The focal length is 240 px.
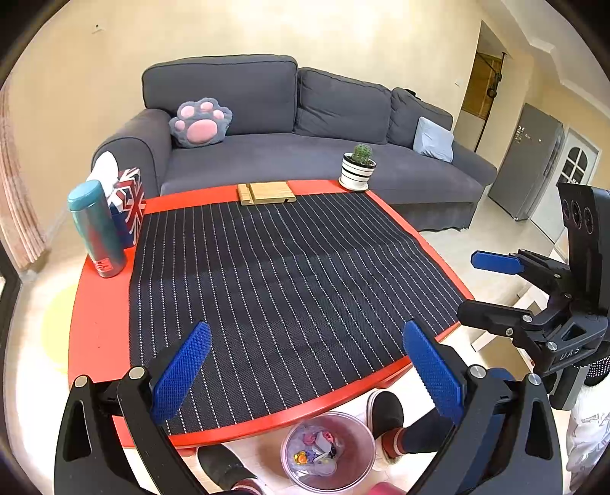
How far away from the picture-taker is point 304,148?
96.4 centimetres

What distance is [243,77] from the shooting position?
813mm

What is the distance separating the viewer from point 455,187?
119.9cm

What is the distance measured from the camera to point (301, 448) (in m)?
0.484

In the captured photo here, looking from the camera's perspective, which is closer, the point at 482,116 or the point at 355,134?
the point at 355,134

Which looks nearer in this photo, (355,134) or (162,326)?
(162,326)

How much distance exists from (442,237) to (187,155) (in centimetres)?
161.3

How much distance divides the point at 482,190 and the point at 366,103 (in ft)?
3.590

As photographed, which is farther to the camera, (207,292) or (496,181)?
(496,181)

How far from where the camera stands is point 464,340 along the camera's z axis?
0.880 metres

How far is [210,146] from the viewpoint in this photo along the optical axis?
869 mm

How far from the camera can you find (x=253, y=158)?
79.7 cm

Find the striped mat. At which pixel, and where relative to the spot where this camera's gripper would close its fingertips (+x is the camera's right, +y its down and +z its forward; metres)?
[282,282], offset (-0.038, 0.003, 0.227)

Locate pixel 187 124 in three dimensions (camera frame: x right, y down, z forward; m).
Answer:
(-0.504, -0.563, 0.774)

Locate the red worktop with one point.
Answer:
(99, 328)

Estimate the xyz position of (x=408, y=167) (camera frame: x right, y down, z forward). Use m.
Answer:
(0.511, -0.461, 1.050)

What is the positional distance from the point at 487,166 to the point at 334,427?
1895 millimetres

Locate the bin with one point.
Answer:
(328, 480)

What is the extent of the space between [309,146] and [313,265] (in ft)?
2.650

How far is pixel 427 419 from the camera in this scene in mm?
374
